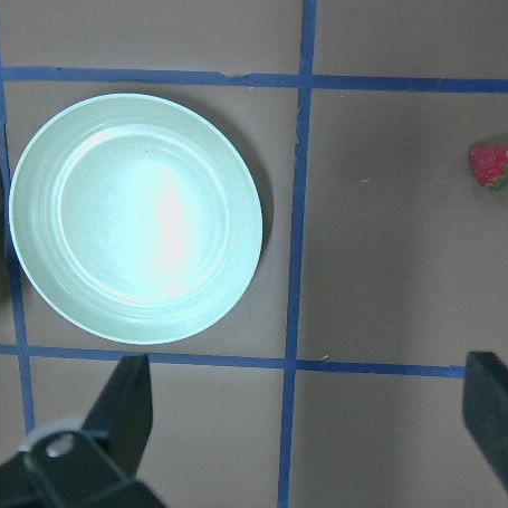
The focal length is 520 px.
Which would take fewer copies to span the length of a table: the red strawberry @ x=495, y=162 or the pale mint plate @ x=137, y=218? Format: JSON
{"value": "the pale mint plate"}
If only a small patch of counter is free, is the red strawberry @ x=495, y=162 the better one to put there rather than the pale mint plate @ x=137, y=218? Format: JSON
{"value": "yes"}
